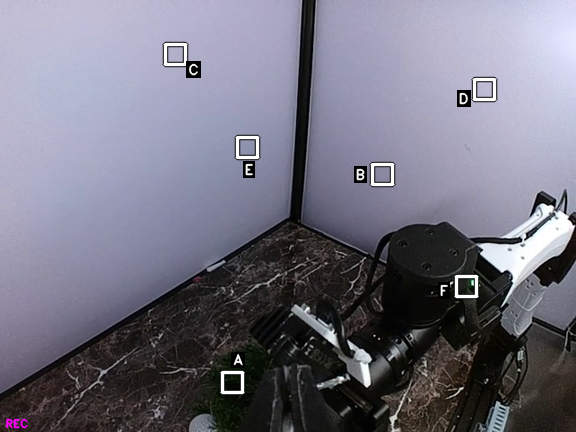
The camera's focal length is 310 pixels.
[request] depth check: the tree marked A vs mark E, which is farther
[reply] mark E
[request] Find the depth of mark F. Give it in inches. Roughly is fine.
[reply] 9 inches
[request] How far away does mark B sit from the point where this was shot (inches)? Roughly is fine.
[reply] 34 inches
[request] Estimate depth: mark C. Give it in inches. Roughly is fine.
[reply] 22 inches
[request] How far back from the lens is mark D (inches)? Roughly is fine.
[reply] 22 inches
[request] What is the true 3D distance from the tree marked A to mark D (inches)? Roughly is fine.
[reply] 30 inches
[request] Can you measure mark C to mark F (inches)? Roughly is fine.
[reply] 25 inches
